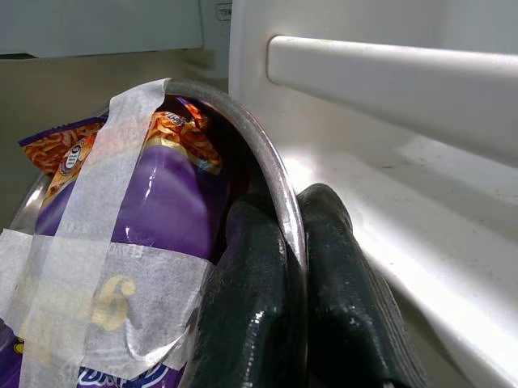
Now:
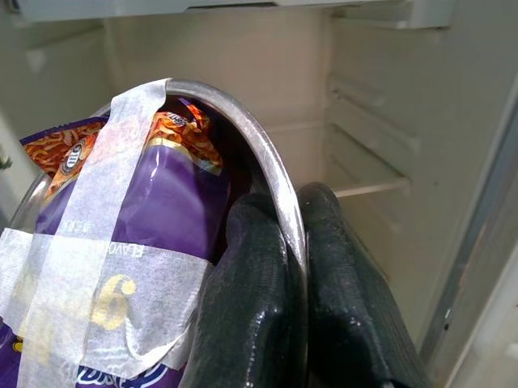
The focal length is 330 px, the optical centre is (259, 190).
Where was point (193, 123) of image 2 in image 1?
moved
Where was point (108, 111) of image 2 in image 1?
on the gripper
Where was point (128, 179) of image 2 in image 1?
moved
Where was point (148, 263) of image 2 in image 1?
moved
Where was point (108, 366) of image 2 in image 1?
moved
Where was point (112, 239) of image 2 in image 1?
moved
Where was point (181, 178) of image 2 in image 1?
moved
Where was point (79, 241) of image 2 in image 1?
moved
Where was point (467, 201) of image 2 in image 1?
hidden
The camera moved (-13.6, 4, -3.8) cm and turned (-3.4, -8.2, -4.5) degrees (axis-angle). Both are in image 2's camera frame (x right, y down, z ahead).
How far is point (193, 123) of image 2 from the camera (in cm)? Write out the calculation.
Same point in image 1: it moved, so can't triangulate
Estimated depth ≈ 11.3 cm
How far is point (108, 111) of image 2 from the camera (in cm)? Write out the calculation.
Same point in image 1: it moves with the camera, so can't triangulate
Estimated depth ≈ 13.3 cm
